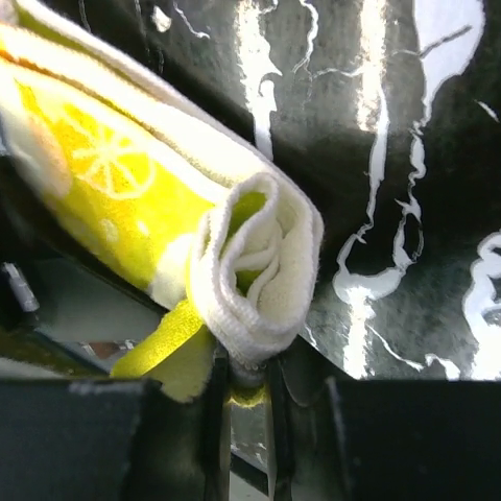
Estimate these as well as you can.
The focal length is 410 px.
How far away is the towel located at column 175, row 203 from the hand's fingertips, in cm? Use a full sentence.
The distance separating the towel from the fingertips is 4.5 centimeters.
